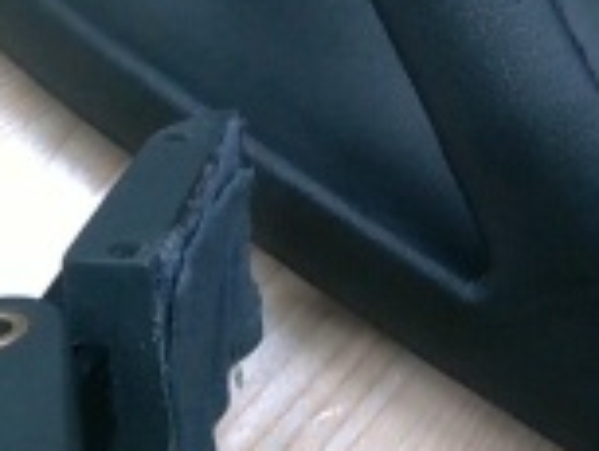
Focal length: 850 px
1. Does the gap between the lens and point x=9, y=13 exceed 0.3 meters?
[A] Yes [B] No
B
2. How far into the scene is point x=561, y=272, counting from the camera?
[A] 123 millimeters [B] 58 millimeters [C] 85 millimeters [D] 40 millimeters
A
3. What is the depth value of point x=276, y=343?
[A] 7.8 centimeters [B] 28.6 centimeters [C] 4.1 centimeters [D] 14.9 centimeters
D
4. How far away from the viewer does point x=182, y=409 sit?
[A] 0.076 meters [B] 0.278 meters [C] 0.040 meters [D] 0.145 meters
A
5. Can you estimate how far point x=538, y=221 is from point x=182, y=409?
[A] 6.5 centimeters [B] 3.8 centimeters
A
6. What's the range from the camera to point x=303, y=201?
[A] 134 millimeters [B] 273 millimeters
A
